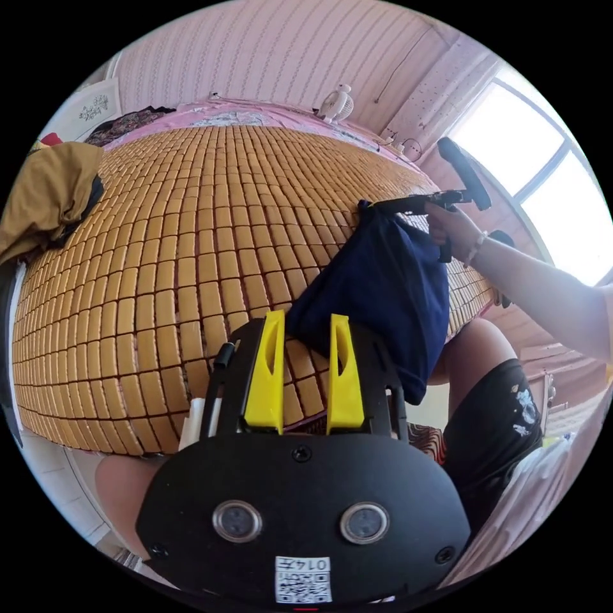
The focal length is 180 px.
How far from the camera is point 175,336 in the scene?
0.15 meters

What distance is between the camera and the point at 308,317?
20.2cm

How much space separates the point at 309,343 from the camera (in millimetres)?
198

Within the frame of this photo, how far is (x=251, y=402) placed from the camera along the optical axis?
0.07 meters

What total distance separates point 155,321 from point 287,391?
0.16 meters

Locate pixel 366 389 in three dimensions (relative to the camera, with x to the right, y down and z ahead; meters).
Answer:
(0.025, 0.034, 0.072)

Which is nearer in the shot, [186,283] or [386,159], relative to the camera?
[186,283]

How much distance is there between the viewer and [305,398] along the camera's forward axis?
0.18 meters

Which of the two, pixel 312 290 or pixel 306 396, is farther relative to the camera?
pixel 312 290

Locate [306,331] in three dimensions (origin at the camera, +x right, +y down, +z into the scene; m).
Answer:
(-0.004, 0.022, 0.195)

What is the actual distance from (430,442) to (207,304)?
398 millimetres

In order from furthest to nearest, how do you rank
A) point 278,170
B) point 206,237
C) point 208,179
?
point 278,170, point 208,179, point 206,237

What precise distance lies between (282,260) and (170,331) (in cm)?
16.2

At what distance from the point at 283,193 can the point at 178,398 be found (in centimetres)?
36.7

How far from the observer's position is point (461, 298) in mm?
378

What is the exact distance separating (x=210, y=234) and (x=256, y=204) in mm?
100

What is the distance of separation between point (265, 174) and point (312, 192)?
0.11 m

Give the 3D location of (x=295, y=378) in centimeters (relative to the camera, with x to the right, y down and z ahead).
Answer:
(-1.4, 7.1, 18.3)

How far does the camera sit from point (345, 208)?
0.34 meters

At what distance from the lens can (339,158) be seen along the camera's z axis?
47.9cm

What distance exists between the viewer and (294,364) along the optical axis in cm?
18.9

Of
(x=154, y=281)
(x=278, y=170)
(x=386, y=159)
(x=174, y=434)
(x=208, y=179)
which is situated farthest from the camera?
(x=386, y=159)

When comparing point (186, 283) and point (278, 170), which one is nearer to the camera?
point (186, 283)
